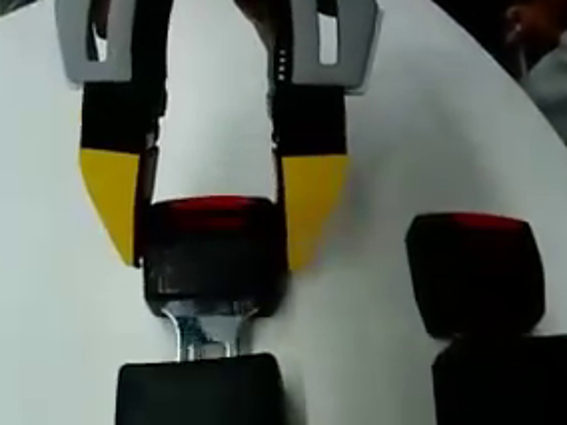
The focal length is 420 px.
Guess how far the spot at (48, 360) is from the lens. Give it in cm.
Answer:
13.9
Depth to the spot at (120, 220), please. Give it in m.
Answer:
0.140
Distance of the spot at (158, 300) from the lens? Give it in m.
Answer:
0.139
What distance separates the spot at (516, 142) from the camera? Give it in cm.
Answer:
22.3
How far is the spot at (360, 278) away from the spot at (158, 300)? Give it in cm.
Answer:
7.7
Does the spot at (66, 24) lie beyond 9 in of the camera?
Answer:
no
